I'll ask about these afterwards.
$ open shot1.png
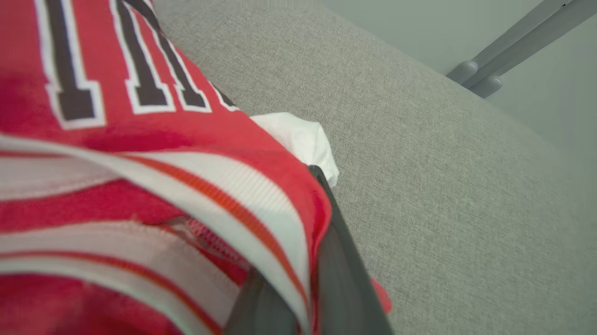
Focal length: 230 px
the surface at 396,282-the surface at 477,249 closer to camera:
the surface at 396,282
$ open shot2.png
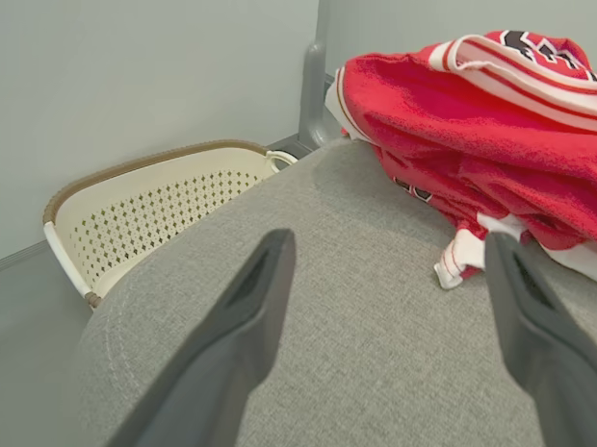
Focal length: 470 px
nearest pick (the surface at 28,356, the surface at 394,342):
the surface at 394,342
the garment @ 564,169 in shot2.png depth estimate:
219mm
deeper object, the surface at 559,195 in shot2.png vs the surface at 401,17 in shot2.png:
the surface at 401,17 in shot2.png
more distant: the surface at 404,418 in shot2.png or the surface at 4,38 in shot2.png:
the surface at 4,38 in shot2.png
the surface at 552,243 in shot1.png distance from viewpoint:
178mm
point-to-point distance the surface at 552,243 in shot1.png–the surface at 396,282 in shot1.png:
158mm
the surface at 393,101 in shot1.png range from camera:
191mm
